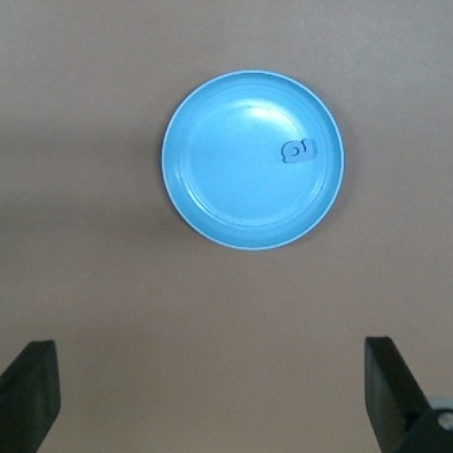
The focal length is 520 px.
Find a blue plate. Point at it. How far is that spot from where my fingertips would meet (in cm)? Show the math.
Where the fingertips would meet: at (212, 346), depth ≈ 16.4 cm
Blue plate: at (251, 143), depth ≈ 58.1 cm
Forward = object depth - fingertip depth = 58.1 - 16.4 = 41.7 cm
Right of the fingertips ≈ 1.6 cm
Down from the fingertips ≈ -7.4 cm
Distance = √(forward² + right² + down²) = √(41.7² + 1.6² + (-7.4)²) = 42.4 cm
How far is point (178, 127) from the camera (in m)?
0.569
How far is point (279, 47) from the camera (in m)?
0.572
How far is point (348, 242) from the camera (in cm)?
59.8
